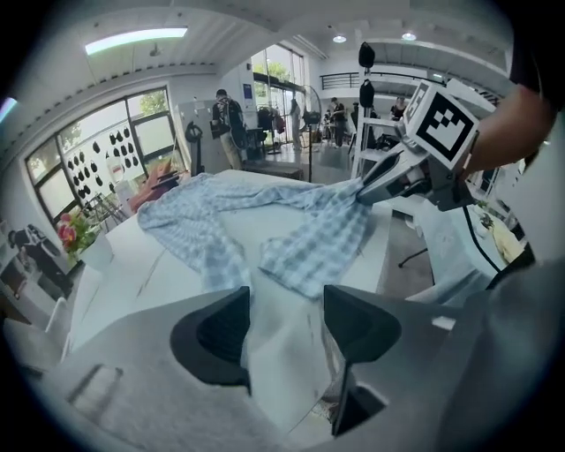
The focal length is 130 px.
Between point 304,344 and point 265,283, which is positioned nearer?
point 304,344

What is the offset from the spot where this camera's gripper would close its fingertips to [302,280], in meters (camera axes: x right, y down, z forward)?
(0.012, 0.015, 0.036)

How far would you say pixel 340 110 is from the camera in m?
3.342

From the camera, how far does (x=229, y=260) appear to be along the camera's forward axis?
5.39 inches

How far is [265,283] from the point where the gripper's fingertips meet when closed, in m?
0.051

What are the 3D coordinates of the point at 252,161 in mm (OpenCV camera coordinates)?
(-843, -1602, 3309)

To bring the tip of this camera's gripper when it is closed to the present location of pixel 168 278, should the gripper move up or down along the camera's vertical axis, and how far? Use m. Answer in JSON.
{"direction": "down", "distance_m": 0.031}

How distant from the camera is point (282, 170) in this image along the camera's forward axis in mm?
2431

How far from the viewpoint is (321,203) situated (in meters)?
0.236

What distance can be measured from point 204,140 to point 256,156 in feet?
5.212

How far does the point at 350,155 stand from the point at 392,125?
2.148 m

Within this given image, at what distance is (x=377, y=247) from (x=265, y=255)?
15.6 centimetres

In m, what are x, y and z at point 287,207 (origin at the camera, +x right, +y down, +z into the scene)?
(0.005, -0.028, 0.260)

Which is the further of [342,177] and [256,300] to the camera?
[342,177]

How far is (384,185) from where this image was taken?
153 millimetres

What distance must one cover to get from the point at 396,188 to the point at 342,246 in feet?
0.358

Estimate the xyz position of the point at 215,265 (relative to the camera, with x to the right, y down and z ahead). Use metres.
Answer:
(-0.072, 0.046, 0.127)

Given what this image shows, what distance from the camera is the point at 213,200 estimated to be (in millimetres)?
311

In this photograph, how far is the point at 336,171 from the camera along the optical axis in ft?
6.883

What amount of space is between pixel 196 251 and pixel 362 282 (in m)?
0.240

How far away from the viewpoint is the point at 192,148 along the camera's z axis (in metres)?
1.177

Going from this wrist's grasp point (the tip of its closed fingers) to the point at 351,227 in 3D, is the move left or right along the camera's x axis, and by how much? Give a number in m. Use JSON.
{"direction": "right", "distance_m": 0.091}

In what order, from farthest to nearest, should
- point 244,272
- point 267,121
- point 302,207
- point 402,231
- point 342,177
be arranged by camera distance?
point 267,121, point 342,177, point 402,231, point 302,207, point 244,272

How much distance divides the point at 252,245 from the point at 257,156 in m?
4.040

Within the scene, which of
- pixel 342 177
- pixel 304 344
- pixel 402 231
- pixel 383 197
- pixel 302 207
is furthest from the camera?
pixel 342 177

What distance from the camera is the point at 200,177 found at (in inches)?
18.63

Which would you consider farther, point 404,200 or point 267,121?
point 267,121
